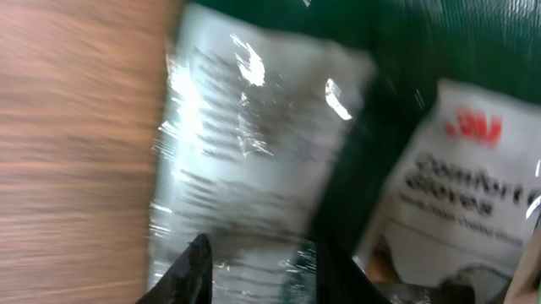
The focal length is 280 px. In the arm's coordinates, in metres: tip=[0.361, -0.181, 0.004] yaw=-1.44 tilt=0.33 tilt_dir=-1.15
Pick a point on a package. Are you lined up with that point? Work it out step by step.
Package: at (267, 83)
Spot straight below the gripper: (260, 231)
Gap right in the picture ≈ 0.003 m
Gap up in the picture ≈ 0.055 m
Picture right, in the arm's axes = (cos(yaw), sin(yaw)) = (cos(-1.44), sin(-1.44)) = (0.130, -0.991)
Picture up, in the arm's axes = (-sin(yaw), cos(yaw)) = (0.991, 0.130)
Move = gap right * picture right + gap up * picture up = 0.003 * (0.130, -0.991) + 0.055 * (0.991, 0.130) = (0.055, 0.004) m
New position = tip + move = (0.361, -0.181) + (0.055, 0.004) = (0.416, -0.177) m
Distance to move = sqrt(0.055^2 + 0.004^2) = 0.055 m
Lined up (within 0.02 m)? 0.055 >= 0.02, so no
